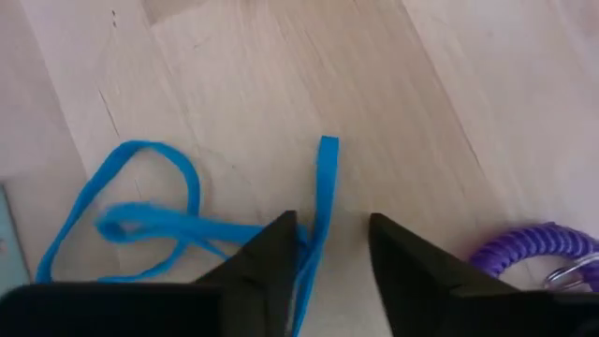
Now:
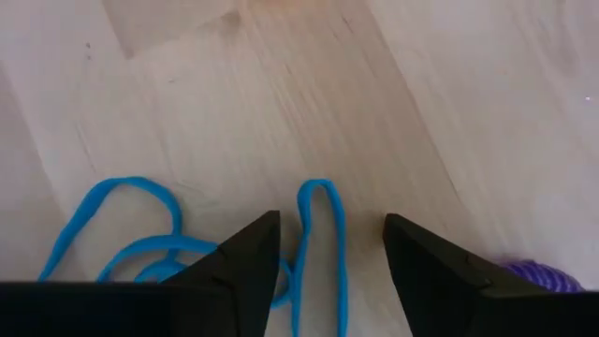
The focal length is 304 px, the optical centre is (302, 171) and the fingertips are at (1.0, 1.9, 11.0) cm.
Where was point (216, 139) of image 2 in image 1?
[236, 104]
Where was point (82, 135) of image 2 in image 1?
[106, 98]
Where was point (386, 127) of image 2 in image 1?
[404, 90]
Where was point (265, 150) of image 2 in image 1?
[283, 113]
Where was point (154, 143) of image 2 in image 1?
[175, 107]
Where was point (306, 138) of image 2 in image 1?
[324, 99]
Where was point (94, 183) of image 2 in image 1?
[116, 146]
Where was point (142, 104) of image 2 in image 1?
[164, 69]
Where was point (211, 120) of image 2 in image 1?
[231, 85]
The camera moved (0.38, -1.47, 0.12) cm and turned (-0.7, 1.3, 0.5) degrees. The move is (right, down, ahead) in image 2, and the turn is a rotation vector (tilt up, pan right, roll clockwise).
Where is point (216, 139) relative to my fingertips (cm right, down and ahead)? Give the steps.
In image 1: (236, 104)
Lens distortion: small
Without the rotation = (236, 104) rotated by (0.7, -1.3, -0.5) degrees = (228, 100)
Parallax in y = 100 - 139 = -39 px
Pixels from centre = 100 - 171 = -71 px
Depth = (focal length × move down - pixels from centre × move ahead) / parallax = (304 × (-1.47) - (-71) × 0.12) / (-39) = (-446.88 - (-8.52)) / (-39) = -438.36 / (-39) = 11.2 cm
Right of the camera = (x - centre x) × depth / focal length = (216 - 302) × 11.2 / 304 = -3.2 cm
Down from the camera = (y - centre y) × depth / focal length = (139 - 171) × 11.2 / 304 = -1.2 cm
Offset = (right, down, depth) - fingertips = (-3.2, -1.2, 11.2) - (1.0, 1.9, 11.0) = (-4.2, -3.1, 0.2) cm
Would the fingertips close on that exact spot? no
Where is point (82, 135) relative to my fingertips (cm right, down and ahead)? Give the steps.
In image 1: (106, 98)
Lens distortion: small
Without the rotation = (106, 98) rotated by (0.7, -1.3, -0.5) degrees = (95, 95)
Parallax in y = 95 - 135 = -40 px
Pixels from centre = 95 - 171 = -76 px
Depth = (focal length × move down - pixels from centre × move ahead) / parallax = (304 × (-1.47) - (-76) × 0.12) / (-40) = (-446.88 - (-9.12)) / (-40) = -437.76 / (-40) = 10.9 cm
Right of the camera = (x - centre x) × depth / focal length = (82 - 302) × 10.9 / 304 = -7.9 cm
Down from the camera = (y - centre y) × depth / focal length = (135 - 171) × 10.9 / 304 = -1.3 cm
Offset = (right, down, depth) - fingertips = (-7.9, -1.3, 10.9) - (1.0, 1.9, 11.0) = (-8.9, -3.2, -0.1) cm
Would the fingertips close on that exact spot? no
